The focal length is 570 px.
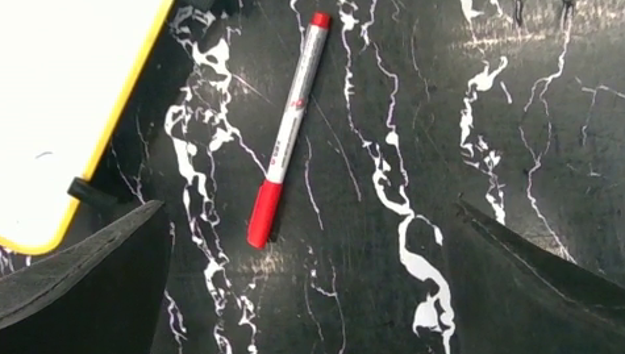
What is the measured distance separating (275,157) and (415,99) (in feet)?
0.28

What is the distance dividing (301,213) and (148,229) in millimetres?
212

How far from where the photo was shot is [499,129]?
0.28 m

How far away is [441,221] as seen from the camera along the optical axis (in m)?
0.30

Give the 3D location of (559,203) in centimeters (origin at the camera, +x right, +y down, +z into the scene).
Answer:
(11.9, 1.2, 27.5)

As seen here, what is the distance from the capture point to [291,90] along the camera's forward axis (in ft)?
1.06

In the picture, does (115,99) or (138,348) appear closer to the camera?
(138,348)

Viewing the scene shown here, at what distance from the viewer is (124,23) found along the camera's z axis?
33.2 cm

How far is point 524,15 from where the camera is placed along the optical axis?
0.27 m

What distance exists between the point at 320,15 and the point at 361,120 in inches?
2.46

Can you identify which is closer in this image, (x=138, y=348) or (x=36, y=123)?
(x=138, y=348)

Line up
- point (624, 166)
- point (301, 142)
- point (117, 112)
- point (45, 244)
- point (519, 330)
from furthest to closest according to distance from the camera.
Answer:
point (45, 244) > point (117, 112) > point (301, 142) > point (624, 166) > point (519, 330)

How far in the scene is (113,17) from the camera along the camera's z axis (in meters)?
0.33

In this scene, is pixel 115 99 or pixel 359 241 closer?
pixel 359 241

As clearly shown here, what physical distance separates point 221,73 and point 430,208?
0.498 ft

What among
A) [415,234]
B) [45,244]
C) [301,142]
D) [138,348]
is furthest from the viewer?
[45,244]

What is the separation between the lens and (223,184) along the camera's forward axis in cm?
36.1

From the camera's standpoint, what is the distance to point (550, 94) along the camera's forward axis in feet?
0.89

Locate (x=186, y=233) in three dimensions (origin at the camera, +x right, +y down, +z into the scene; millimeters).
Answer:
(-83, 37, 378)

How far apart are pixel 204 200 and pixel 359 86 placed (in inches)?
5.05

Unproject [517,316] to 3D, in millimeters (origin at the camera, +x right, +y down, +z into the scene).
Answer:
(34, 23, 97)

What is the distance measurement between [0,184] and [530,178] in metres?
0.33

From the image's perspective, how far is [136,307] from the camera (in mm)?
122
